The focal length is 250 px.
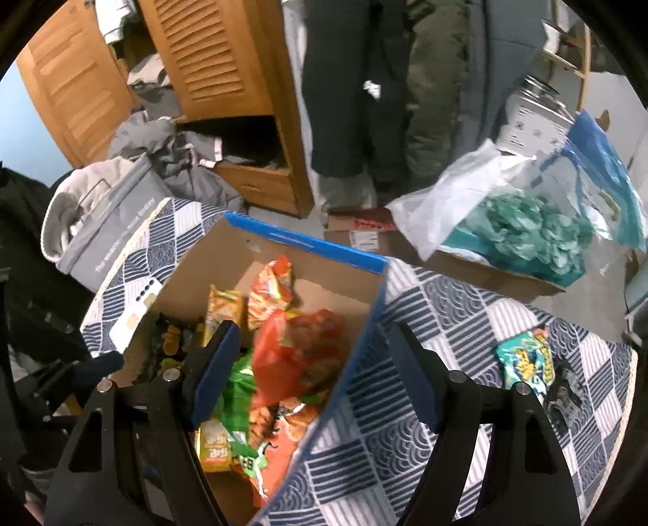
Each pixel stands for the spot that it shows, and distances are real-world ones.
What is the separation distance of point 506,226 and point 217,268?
443mm

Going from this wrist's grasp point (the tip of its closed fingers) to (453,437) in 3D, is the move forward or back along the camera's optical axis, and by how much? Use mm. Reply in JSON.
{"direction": "back", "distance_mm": 82}

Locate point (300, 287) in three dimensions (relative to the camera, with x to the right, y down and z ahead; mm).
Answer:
(-18, 37, 353)

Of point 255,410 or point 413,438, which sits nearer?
point 255,410

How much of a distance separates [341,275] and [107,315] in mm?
482

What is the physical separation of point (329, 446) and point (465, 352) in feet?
0.663

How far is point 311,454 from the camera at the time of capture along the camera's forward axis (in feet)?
0.726

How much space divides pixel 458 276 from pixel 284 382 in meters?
0.398

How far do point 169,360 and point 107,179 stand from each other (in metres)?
0.477

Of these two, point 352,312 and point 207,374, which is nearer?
point 207,374

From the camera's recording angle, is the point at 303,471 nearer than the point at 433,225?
Yes

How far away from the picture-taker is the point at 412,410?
238 millimetres

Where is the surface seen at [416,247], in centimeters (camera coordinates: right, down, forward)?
(18.5, -2.7, 42.5)

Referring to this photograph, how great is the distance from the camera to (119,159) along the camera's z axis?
45.7 cm

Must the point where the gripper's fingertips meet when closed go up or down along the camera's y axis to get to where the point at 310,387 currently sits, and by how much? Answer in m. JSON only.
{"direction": "down", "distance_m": 0.082}

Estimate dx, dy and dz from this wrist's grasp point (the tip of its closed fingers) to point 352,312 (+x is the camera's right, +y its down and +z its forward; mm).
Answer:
(50, 29, 190)

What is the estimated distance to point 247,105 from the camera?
0.563 meters

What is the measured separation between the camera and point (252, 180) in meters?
0.839

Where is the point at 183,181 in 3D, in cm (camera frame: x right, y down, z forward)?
(-46.9, -29.1, 78.3)

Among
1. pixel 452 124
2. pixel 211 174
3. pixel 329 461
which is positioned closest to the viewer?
pixel 329 461

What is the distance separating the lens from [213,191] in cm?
84.0

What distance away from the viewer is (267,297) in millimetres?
292

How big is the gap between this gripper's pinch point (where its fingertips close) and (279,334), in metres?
0.082

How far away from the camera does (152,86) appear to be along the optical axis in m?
0.621

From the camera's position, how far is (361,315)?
314 mm

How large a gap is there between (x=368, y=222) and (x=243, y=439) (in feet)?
2.236

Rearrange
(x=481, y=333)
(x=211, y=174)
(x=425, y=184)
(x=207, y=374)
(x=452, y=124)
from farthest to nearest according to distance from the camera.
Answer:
(x=211, y=174) > (x=425, y=184) > (x=452, y=124) > (x=481, y=333) > (x=207, y=374)
